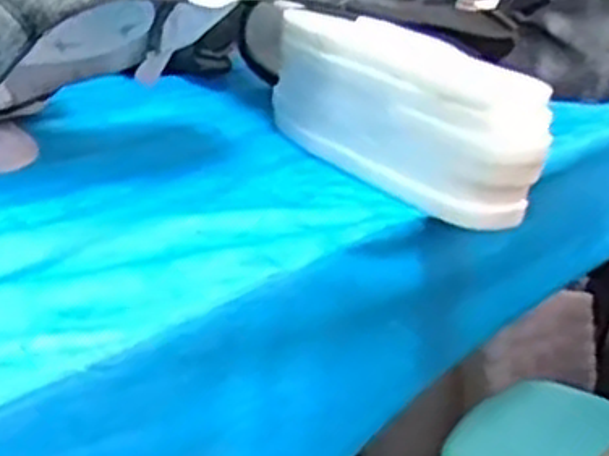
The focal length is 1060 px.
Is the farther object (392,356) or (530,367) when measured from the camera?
(530,367)

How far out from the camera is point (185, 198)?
79.1 centimetres

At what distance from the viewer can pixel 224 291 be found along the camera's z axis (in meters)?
0.643

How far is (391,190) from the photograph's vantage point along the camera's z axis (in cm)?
85.6

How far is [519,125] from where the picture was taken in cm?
78.7

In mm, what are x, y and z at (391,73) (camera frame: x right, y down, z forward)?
(64, -118, 822)

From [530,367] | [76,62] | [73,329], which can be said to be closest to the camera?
[73,329]

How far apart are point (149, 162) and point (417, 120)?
0.709ft

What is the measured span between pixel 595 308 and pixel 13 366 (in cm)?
149.6

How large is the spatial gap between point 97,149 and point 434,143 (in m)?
0.272

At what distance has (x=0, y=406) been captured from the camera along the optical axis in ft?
1.665

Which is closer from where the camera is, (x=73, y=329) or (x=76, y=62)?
(x=73, y=329)

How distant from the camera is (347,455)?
0.813m

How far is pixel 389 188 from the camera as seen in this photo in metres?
0.857

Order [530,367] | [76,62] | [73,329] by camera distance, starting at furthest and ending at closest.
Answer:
[530,367], [76,62], [73,329]

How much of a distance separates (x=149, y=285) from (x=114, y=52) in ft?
0.962

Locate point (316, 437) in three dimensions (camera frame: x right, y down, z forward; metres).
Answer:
(0.006, 0.147, 0.772)

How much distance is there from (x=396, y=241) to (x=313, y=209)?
0.064 meters

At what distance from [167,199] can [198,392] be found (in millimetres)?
194

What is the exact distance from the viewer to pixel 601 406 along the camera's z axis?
123.1cm

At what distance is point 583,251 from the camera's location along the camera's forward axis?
4.046ft

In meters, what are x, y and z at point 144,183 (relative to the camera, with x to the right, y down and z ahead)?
(-0.123, -0.034, 0.810)
